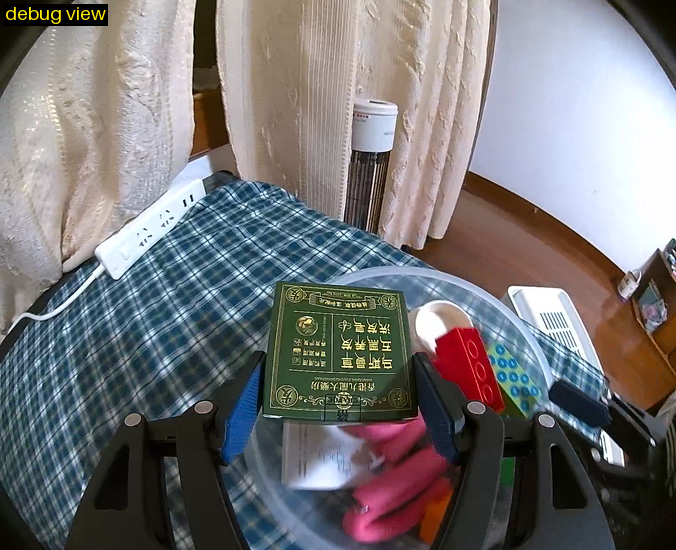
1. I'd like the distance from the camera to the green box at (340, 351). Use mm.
109 mm
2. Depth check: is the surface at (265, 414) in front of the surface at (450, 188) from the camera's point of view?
yes
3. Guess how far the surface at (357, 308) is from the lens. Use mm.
122 mm
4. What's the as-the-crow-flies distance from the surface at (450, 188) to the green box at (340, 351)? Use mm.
1304 mm
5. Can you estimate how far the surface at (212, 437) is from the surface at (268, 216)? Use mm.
296 mm
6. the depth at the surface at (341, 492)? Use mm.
128 mm
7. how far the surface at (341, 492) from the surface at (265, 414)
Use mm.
94 mm
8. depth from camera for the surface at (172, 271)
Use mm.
248 mm
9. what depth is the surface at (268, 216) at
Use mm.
320 mm
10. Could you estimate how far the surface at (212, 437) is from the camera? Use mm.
63 mm
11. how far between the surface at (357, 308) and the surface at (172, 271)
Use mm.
233 mm
